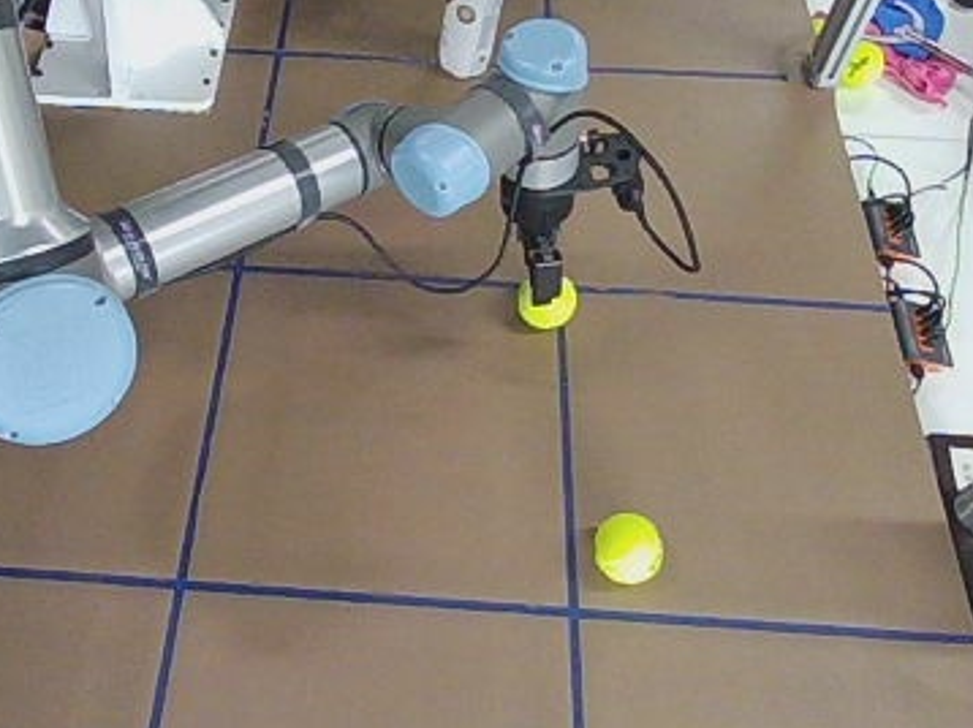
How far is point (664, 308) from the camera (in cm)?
122.3
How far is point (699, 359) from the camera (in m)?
1.181
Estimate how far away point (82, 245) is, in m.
0.657
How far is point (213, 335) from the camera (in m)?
1.198
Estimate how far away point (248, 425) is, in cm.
113.1
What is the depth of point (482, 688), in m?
0.966
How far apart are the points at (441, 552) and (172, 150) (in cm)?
66.2
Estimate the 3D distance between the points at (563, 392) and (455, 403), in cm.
12.7
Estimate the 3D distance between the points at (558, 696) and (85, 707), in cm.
45.2
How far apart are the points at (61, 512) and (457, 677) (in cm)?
44.8
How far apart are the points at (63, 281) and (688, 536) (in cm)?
72.5
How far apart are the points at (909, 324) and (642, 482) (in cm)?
47.4
